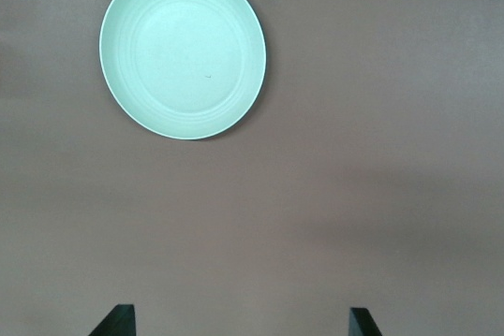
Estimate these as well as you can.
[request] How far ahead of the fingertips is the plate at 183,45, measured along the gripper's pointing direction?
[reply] about 36.5 cm
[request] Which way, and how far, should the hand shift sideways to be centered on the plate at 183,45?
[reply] left 10.5 cm
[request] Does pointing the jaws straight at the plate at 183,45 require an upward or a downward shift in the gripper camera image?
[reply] up
